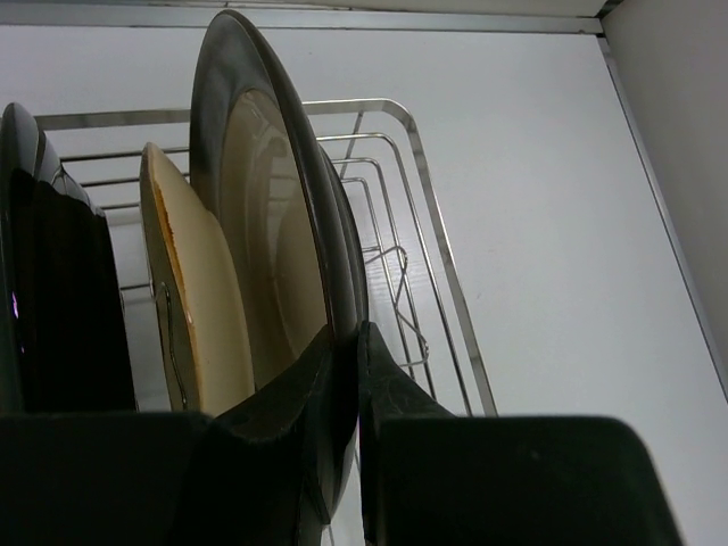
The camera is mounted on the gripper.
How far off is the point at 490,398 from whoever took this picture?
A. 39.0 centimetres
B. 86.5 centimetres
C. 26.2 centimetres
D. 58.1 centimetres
A. 39.0 centimetres
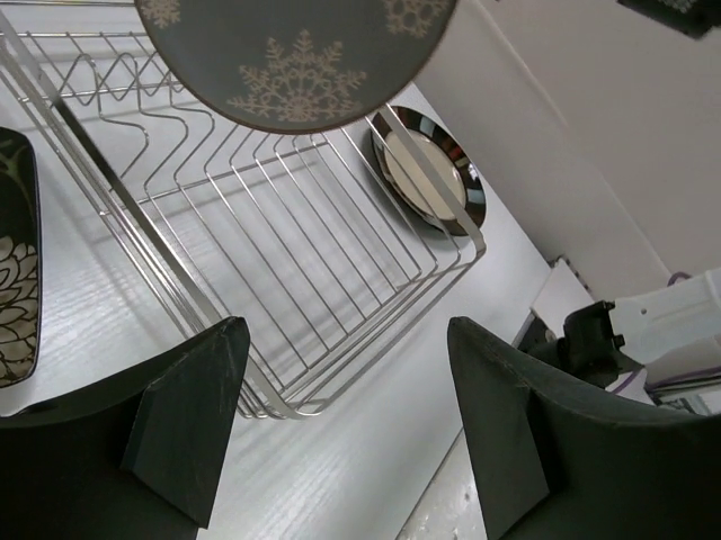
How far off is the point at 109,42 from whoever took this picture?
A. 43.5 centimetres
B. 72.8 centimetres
A. 43.5 centimetres
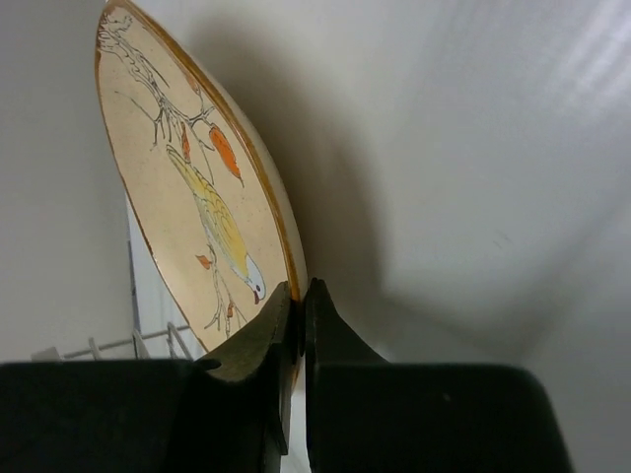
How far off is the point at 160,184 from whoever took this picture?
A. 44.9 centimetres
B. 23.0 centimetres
B. 23.0 centimetres
